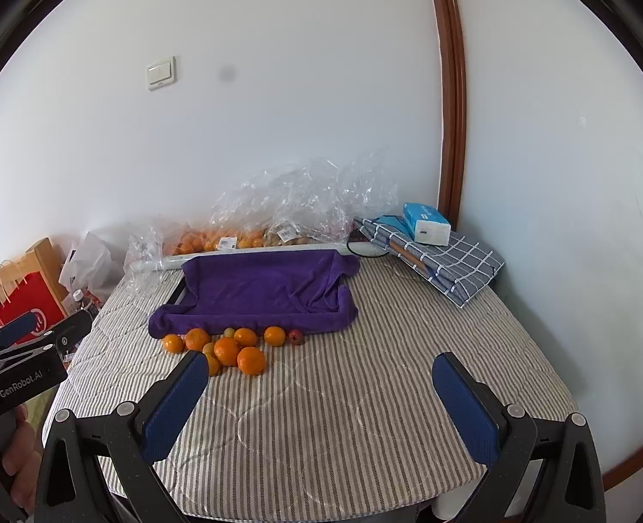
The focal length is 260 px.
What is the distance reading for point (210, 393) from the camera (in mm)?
309

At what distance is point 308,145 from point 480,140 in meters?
0.47

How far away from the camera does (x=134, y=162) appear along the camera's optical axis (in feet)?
1.93

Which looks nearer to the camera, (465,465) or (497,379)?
(465,465)

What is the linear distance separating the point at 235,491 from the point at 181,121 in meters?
0.78

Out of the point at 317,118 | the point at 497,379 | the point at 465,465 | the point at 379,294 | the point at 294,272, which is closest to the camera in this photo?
the point at 465,465

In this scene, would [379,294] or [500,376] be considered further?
[379,294]

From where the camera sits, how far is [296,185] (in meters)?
0.67

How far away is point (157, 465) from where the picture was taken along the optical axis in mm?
206

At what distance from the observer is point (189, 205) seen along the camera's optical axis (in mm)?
680

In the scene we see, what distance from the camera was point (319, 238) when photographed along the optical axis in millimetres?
607

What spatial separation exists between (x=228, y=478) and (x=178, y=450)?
79 millimetres

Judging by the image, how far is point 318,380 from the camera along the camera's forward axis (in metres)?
0.34

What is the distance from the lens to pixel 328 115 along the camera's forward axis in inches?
24.38

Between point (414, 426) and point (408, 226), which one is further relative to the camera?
point (408, 226)

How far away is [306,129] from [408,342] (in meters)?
0.56

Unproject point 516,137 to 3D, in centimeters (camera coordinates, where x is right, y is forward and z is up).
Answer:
(44.0, 42.8, 29.1)

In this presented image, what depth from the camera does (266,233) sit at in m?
0.65

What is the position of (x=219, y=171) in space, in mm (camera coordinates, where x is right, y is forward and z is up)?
(-275, 650, 247)

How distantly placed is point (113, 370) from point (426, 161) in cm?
92.4

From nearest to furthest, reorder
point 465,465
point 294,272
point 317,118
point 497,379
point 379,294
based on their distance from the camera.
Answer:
point 465,465, point 497,379, point 379,294, point 294,272, point 317,118

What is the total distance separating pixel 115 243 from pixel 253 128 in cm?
59.2

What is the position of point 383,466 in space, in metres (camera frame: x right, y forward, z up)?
(0.070, 0.223, -0.228)
